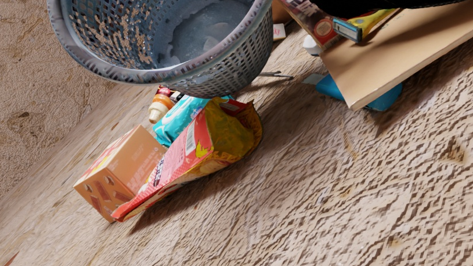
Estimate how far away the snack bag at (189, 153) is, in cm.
63.8
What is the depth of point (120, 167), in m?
0.717
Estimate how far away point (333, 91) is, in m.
0.515
